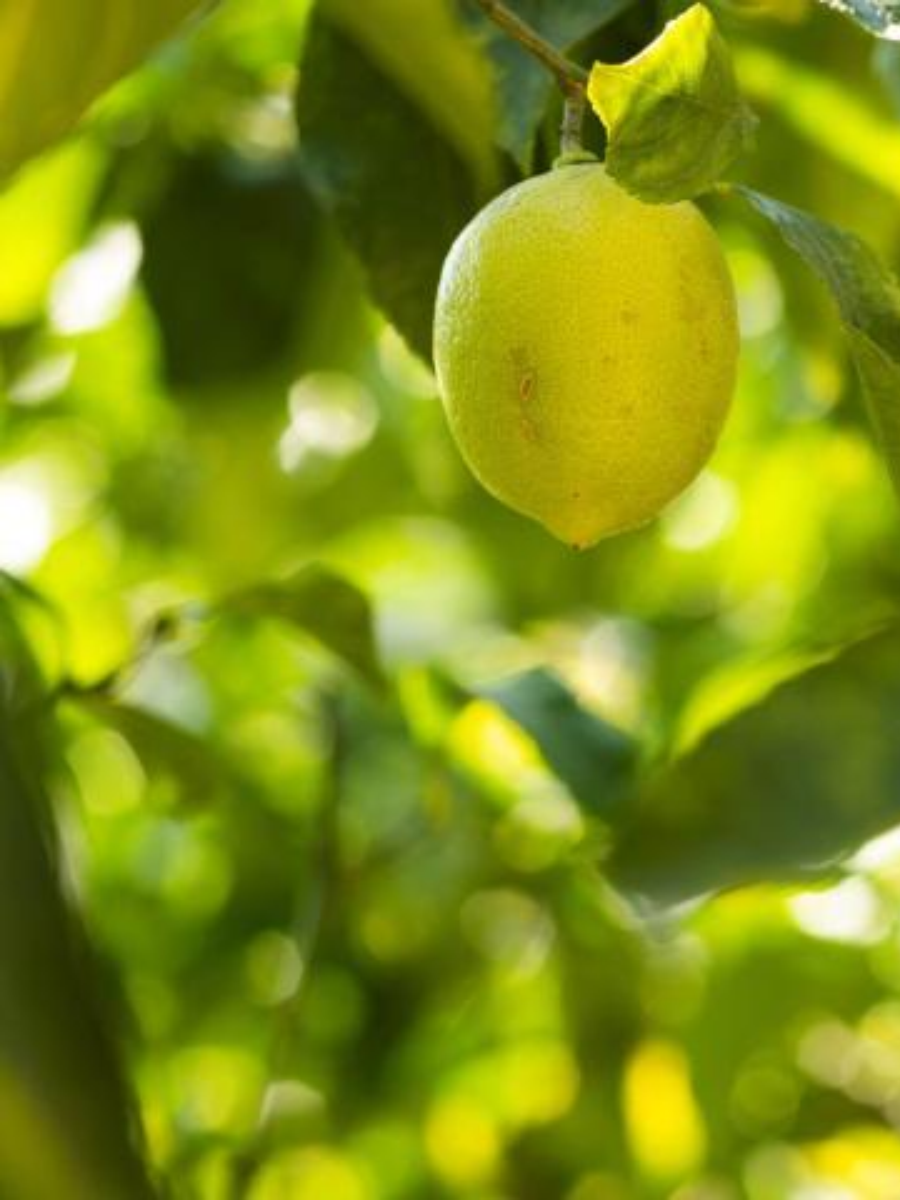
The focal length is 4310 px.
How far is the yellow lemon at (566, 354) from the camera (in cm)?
83.6
